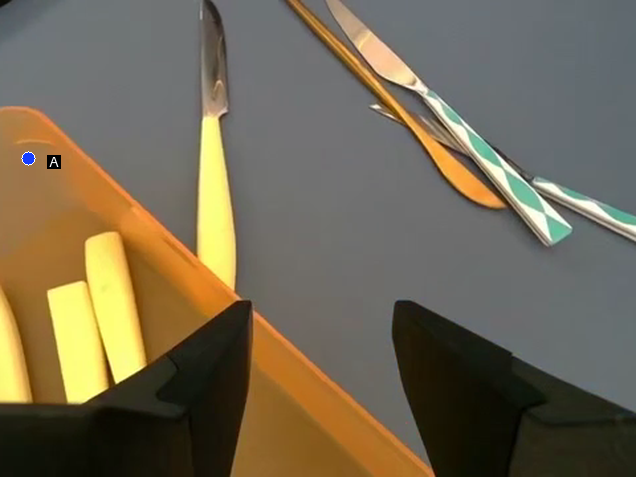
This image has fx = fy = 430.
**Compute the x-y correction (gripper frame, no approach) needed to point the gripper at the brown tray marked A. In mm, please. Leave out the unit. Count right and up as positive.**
-139, 22

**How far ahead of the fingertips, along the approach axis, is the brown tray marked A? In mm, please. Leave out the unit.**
120

